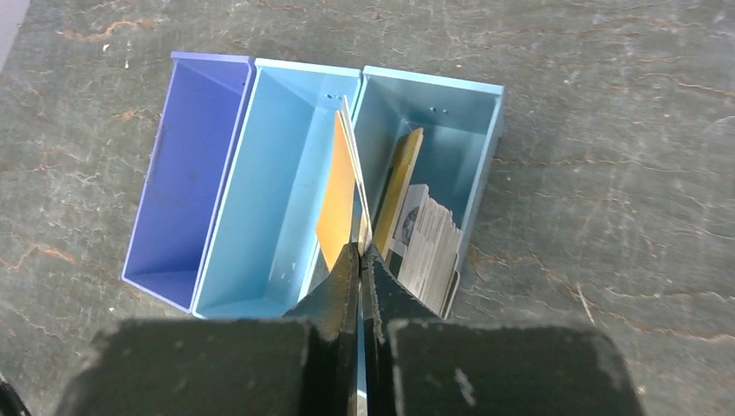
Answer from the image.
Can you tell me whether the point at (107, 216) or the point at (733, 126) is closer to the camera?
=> The point at (733, 126)
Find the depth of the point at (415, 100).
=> Around 22.1 cm
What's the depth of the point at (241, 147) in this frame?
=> Around 23.7 cm
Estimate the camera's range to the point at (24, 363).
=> Around 41.5 cm
